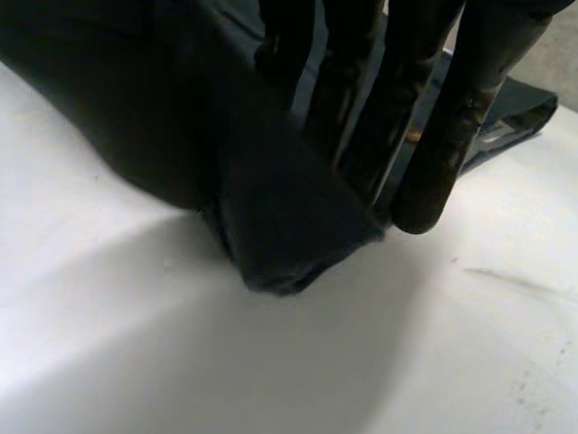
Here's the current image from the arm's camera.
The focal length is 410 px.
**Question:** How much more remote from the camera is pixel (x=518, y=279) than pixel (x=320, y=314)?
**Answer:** Something like 4.7 centimetres.

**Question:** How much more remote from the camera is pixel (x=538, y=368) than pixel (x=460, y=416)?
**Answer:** Something like 2.4 centimetres.

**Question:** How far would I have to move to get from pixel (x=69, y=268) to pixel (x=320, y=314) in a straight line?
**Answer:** Close to 7.3 centimetres.

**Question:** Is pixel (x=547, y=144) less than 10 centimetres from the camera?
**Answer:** No.

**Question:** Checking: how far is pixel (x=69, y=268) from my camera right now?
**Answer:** I'd estimate 11.1 centimetres.

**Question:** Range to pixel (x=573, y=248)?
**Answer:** About 20.9 centimetres from the camera.

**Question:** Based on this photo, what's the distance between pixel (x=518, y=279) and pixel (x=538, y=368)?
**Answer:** I get 4.7 centimetres.

